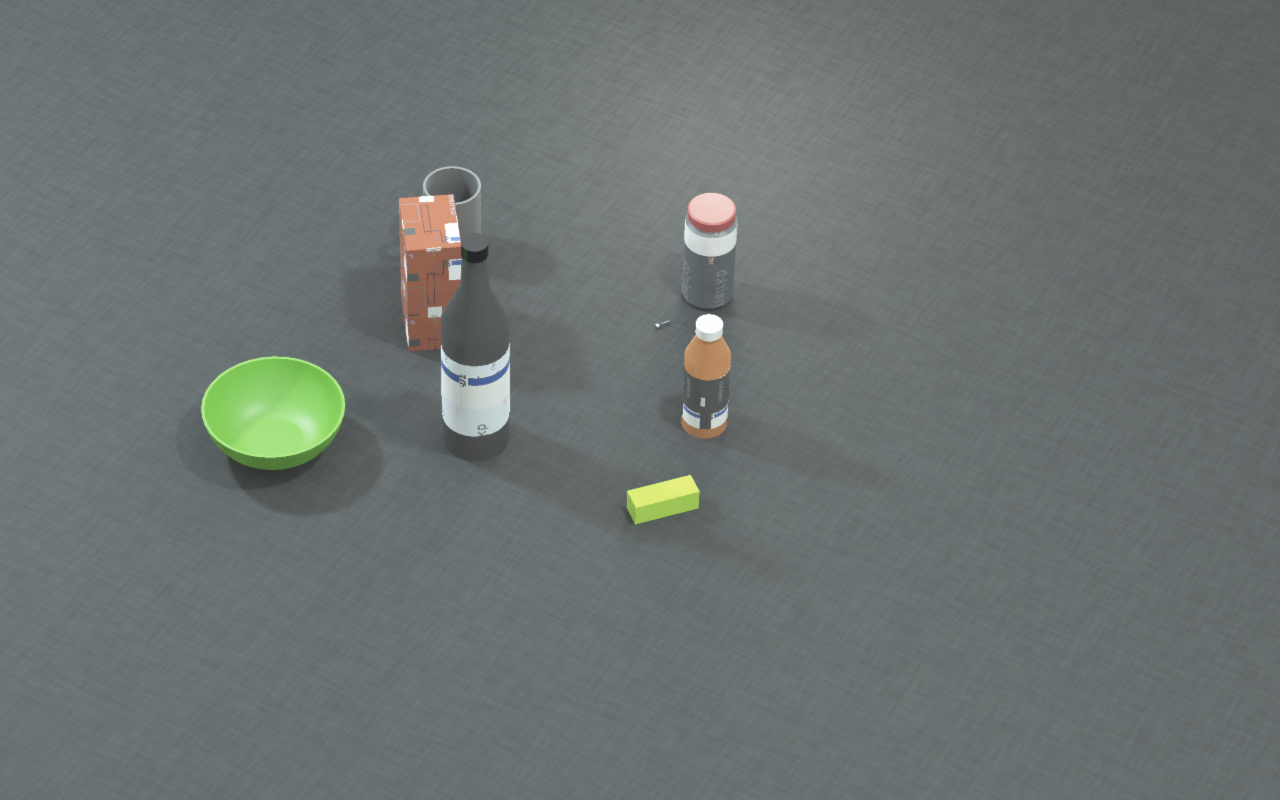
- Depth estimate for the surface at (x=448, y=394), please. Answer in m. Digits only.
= 4.22
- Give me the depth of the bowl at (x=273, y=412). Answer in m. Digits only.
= 4.32
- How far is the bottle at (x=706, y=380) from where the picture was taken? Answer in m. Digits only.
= 4.25
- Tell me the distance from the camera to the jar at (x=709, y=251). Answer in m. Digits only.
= 4.39
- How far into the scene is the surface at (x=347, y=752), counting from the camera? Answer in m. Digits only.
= 3.97
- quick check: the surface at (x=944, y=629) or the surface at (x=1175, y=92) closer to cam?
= surface at (x=944, y=629)
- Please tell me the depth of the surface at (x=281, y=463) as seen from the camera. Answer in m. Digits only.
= 4.21
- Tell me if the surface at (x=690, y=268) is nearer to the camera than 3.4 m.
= No.
